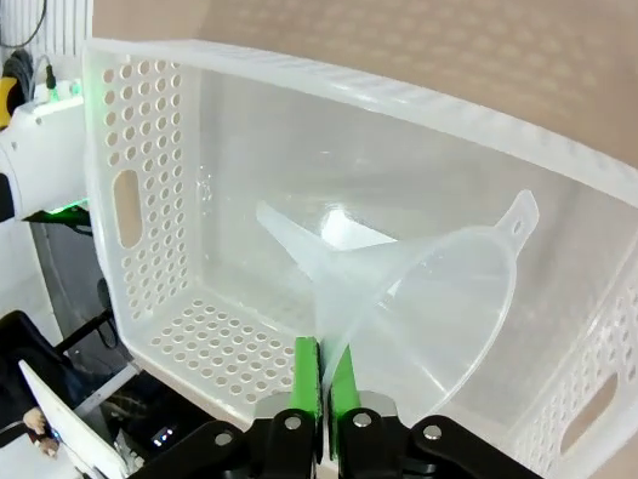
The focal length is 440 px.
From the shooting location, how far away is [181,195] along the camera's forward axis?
283 mm

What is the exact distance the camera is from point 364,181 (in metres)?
0.229

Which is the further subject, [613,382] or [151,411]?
[151,411]

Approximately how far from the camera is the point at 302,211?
258mm

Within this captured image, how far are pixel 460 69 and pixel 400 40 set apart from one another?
0.100 feet

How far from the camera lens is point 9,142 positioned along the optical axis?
1.329ft

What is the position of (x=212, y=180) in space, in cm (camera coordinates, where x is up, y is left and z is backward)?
(4.0, 7.0, -28.2)

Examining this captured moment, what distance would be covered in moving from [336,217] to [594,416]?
0.203 meters

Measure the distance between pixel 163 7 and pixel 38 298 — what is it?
3011 mm

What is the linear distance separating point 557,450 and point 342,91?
193 mm

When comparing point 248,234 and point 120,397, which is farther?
point 120,397

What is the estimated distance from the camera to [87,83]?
0.190 meters

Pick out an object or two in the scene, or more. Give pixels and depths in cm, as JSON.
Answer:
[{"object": "funnel", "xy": [427, 311], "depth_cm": 18.7}]

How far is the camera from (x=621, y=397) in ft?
0.444

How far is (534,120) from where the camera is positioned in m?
0.173

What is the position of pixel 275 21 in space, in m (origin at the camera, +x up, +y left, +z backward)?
(0.115, 0.022, -0.210)

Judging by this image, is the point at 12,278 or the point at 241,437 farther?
the point at 12,278

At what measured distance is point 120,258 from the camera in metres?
0.257
